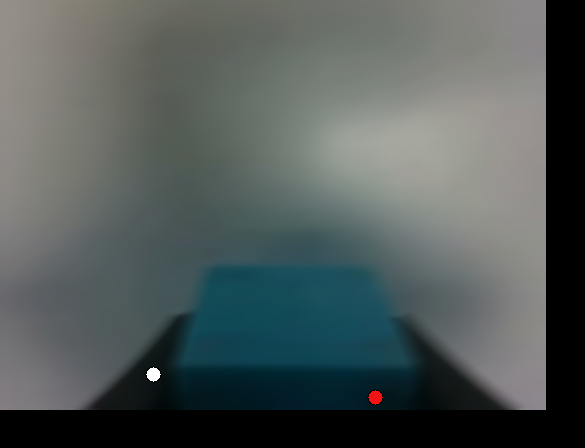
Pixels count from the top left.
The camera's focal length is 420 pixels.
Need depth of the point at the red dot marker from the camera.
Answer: That's 79mm.
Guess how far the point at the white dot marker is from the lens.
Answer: About 74mm.
